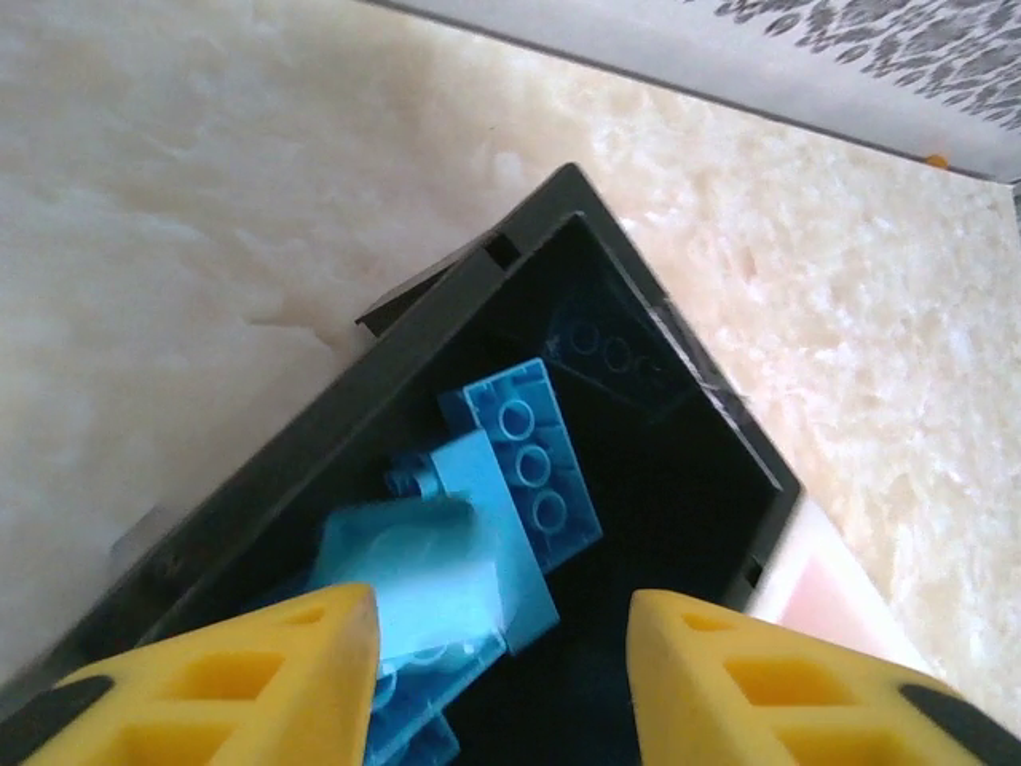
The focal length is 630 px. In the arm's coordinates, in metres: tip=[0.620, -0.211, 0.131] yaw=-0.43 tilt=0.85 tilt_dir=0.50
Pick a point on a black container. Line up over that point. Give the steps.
Black container: at (693, 490)
Where the gripper would land: (294, 563)
Error right in the picture ≈ 0.105 m
Error up in the picture ≈ 0.022 m
Picture right, in the arm's axes = (cos(yaw), sin(yaw)) = (cos(-0.43), sin(-0.43)) = (0.909, -0.417)
Picture up, in the arm's axes = (-sin(yaw), cos(yaw)) = (0.417, 0.909)
Move = error right * picture right + error up * picture up = 0.105 * (0.909, -0.417) + 0.022 * (0.417, 0.909) = (0.105, -0.024) m
Target = tip + move = (0.620, -0.211) + (0.105, -0.024) = (0.725, -0.235) m
Length of the move = sqrt(0.105^2 + (-0.024)^2) = 0.108 m
Already lined up (within 0.02 m)? 0.108 >= 0.02, so no
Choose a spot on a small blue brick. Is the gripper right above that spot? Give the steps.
Small blue brick: at (412, 694)
Where the gripper would land: (294, 563)
Error right in the picture ≈ 0.017 m
Error up in the picture ≈ -0.028 m
Picture right, in the arm's axes = (cos(yaw), sin(yaw)) = (cos(-0.43), sin(-0.43)) = (0.909, -0.417)
Picture up, in the arm's axes = (-sin(yaw), cos(yaw)) = (0.417, 0.909)
Move = error right * picture right + error up * picture up = 0.017 * (0.909, -0.417) + (-0.028) * (0.417, 0.909) = (0.004, -0.033) m
Target = tip + move = (0.620, -0.211) + (0.004, -0.033) = (0.624, -0.244) m
Length of the move = sqrt(0.004^2 + (-0.033)^2) = 0.033 m
Lined up (within 0.02 m)? 0.033 >= 0.02, so no
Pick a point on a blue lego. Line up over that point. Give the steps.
Blue lego: at (512, 406)
Where the gripper would land: (294, 563)
Error right in the picture ≈ 0.053 m
Error up in the picture ≈ 0.047 m
Picture right, in the arm's axes = (cos(yaw), sin(yaw)) = (cos(-0.43), sin(-0.43)) = (0.909, -0.417)
Picture up, in the arm's axes = (-sin(yaw), cos(yaw)) = (0.417, 0.909)
Move = error right * picture right + error up * picture up = 0.053 * (0.909, -0.417) + 0.047 * (0.417, 0.909) = (0.068, 0.021) m
Target = tip + move = (0.620, -0.211) + (0.068, 0.021) = (0.688, -0.190) m
Length of the move = sqrt(0.068^2 + 0.021^2) = 0.071 m
Already lined up (within 0.02 m)? 0.071 >= 0.02, so no
